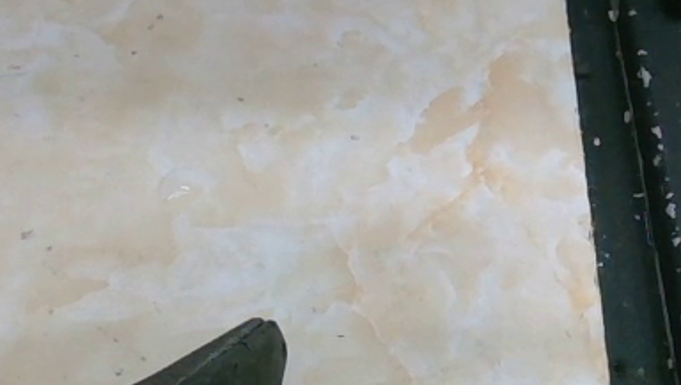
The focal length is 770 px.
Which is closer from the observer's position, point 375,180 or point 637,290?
point 637,290

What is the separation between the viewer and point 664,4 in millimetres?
257

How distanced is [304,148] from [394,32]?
0.06 metres

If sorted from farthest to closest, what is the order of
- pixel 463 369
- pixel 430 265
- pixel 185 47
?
pixel 185 47, pixel 430 265, pixel 463 369

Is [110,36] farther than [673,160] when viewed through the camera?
Yes

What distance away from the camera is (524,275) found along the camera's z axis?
0.20 metres

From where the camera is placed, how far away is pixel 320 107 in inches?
9.77

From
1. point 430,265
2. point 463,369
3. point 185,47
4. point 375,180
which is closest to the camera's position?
point 463,369

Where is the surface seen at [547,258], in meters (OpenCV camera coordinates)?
(0.057, 0.018, 0.204)

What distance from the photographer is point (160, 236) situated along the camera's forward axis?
0.22 metres

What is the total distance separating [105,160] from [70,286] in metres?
0.04

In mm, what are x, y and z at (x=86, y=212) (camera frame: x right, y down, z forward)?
(-69, 6, 233)

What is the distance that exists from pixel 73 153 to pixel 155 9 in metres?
0.07

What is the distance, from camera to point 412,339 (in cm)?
19.5

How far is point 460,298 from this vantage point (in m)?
0.20

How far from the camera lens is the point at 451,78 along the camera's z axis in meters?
0.25

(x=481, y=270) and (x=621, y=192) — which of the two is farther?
(x=621, y=192)

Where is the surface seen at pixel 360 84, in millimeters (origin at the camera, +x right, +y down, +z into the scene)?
(8, -34, 252)

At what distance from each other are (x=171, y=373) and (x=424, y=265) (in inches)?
3.94

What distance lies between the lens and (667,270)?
201 mm

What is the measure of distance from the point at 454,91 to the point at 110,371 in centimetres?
12.9

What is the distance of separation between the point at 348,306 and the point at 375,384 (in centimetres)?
2.3

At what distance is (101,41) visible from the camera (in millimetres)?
276
